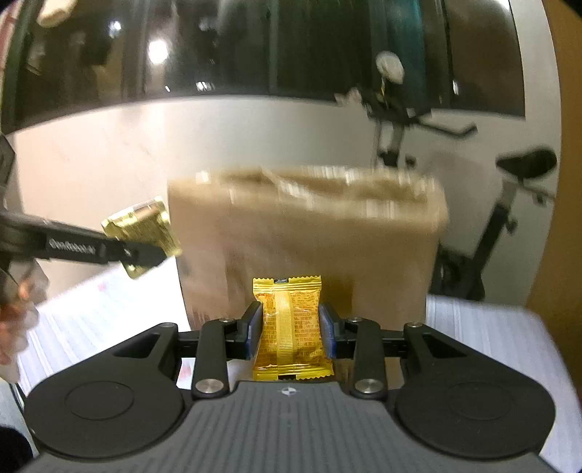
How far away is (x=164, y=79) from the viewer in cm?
105.9

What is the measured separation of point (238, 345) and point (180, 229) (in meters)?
0.238

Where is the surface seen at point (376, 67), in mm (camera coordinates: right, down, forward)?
(547, -1097, 1417)

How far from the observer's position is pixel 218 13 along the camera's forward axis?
1.034 m

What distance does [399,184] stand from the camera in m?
0.347

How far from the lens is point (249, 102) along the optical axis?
114.6 centimetres

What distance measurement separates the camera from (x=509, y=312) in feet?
1.231

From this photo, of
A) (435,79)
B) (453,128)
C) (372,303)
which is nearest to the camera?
(372,303)

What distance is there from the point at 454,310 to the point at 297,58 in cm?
145.2

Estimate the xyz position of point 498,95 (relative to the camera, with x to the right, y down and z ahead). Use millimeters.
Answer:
(936, -654, 824)

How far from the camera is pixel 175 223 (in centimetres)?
29.8

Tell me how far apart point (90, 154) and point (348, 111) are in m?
1.330

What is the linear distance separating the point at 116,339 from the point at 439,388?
0.417 metres

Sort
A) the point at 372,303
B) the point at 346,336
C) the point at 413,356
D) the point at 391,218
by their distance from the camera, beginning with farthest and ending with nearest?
the point at 372,303, the point at 391,218, the point at 346,336, the point at 413,356

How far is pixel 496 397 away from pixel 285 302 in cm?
11.3

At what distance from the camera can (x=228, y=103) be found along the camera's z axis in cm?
110.7

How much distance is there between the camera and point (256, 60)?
1214 mm

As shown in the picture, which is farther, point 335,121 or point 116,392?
point 335,121

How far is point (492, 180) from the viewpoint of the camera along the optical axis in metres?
0.910

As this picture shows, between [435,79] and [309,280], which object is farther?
[435,79]

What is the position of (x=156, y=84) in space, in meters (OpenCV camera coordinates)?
(-0.652, -0.754, 1.049)

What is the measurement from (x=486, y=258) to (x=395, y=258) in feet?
2.847

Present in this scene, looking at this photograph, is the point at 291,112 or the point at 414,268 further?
the point at 291,112
